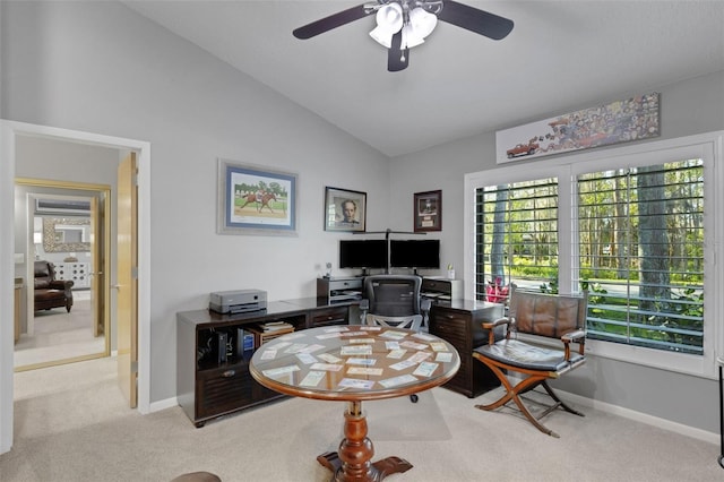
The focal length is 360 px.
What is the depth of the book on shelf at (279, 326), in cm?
324.6
